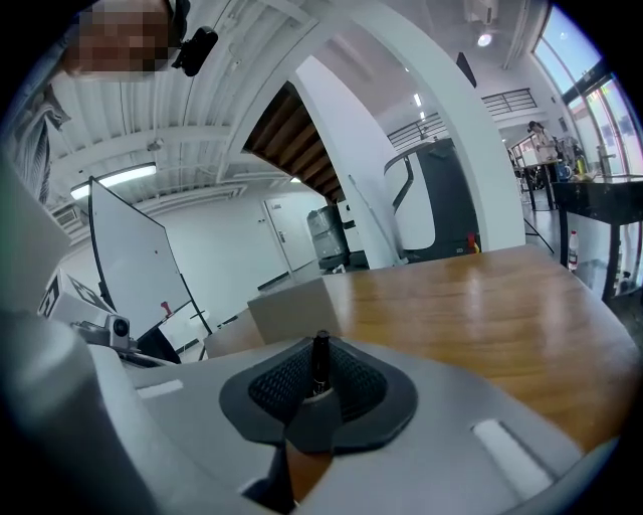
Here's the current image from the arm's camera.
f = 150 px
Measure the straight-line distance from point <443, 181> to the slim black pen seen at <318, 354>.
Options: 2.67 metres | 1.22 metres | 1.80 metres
1.22 metres

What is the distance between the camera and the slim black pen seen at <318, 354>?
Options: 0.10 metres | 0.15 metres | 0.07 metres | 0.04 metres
0.10 metres

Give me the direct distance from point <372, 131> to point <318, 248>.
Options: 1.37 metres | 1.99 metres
1.99 metres

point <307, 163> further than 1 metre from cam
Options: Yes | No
Yes

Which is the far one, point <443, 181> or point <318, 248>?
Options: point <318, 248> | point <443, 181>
point <318, 248>

